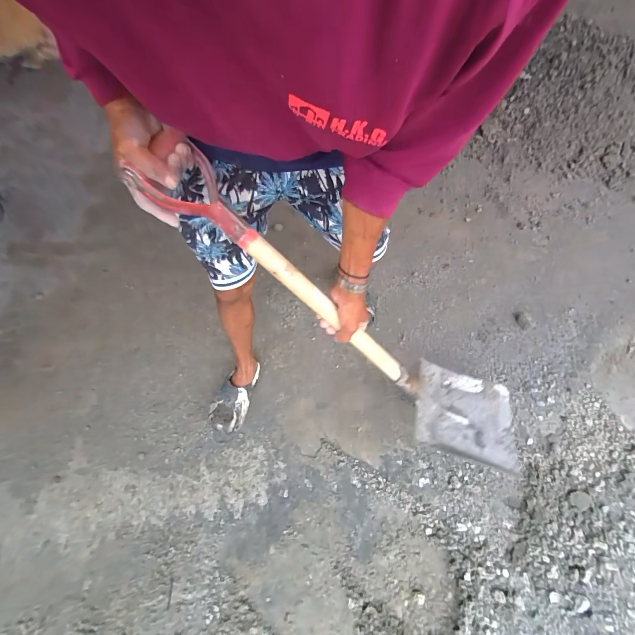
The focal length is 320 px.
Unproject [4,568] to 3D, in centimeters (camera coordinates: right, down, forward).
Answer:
(-92.8, 74.5, 93.7)

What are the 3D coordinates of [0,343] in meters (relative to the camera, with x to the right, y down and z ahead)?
(-1.235, 0.101, 1.229)

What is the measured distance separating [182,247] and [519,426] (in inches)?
56.57

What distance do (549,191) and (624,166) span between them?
0.380 metres

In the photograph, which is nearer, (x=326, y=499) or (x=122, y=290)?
(x=326, y=499)

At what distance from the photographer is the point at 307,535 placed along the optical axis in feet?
3.033

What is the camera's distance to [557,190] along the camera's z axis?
1.371 m

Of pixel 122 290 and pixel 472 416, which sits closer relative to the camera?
pixel 472 416

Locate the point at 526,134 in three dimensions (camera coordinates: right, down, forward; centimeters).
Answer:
(96.9, -85.0, 146.2)

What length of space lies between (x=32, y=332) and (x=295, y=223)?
3.718 feet

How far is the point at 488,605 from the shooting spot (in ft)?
2.779

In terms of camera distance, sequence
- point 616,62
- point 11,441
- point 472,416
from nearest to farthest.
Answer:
point 472,416 < point 11,441 < point 616,62

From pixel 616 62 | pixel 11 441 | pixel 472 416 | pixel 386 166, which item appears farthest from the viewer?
pixel 616 62

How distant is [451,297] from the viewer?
1184 mm

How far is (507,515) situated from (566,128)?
5.358 ft

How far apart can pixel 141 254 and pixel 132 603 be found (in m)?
1.214

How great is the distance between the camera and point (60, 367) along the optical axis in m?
1.173

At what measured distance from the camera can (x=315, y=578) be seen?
88.8 centimetres

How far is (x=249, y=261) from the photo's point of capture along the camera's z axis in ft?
2.203

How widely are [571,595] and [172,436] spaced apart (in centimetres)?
124.1

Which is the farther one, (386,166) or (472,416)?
(472,416)

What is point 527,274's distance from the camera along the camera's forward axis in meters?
1.222

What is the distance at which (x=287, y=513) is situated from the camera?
0.949 meters
